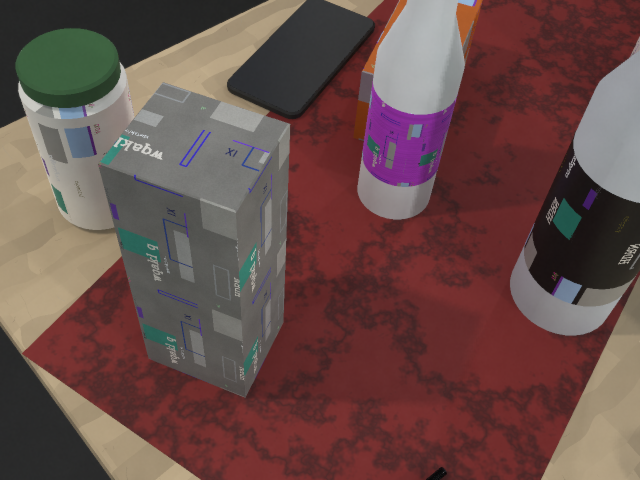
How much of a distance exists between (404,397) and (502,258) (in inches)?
5.73

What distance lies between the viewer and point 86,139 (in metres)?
0.507

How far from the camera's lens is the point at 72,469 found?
141.0 centimetres

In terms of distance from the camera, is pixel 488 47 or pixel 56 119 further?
pixel 488 47

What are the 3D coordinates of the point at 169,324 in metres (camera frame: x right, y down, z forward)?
(-0.093, 0.052, 0.472)

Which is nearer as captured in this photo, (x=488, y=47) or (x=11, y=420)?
(x=488, y=47)

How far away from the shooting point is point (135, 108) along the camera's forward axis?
0.670 meters

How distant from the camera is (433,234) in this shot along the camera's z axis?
605 millimetres

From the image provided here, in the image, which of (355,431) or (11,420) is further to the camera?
(11,420)

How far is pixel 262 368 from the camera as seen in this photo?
1.729 feet

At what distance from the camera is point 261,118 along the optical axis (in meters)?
0.391

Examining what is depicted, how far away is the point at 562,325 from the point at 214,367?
0.248m

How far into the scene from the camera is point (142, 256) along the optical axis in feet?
1.377

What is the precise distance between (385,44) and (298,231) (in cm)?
16.5

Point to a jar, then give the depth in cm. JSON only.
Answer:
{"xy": [75, 116], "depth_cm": 49.0}

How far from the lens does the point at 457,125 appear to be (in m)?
0.680

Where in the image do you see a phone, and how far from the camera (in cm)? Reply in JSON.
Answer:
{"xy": [301, 58], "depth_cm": 70.9}

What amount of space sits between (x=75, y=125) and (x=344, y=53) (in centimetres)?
30.3

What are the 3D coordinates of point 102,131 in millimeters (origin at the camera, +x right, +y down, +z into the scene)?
(-144, -72, 508)
